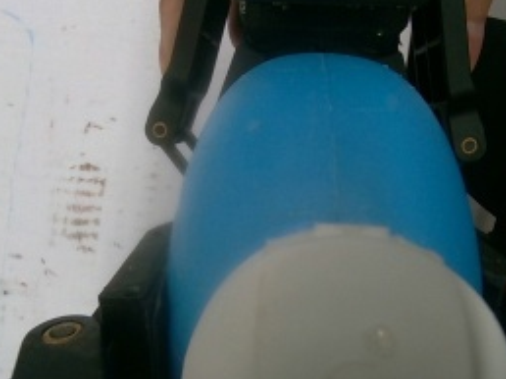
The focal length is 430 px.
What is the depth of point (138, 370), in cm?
7.5
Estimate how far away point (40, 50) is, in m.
0.350
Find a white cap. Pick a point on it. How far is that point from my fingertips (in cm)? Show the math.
Where the fingertips would meet: at (299, 250), depth ≈ 11.4 cm
White cap: at (348, 360), depth ≈ 5.4 cm
Forward = object depth - fingertip depth = 5.4 - 11.4 = -6.0 cm
Right of the fingertips ≈ 0.1 cm
Down from the fingertips ≈ 1.0 cm
Distance = √(forward² + right² + down²) = √((-6.0)² + 0.1² + 1.0²) = 6.1 cm
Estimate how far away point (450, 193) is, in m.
0.076
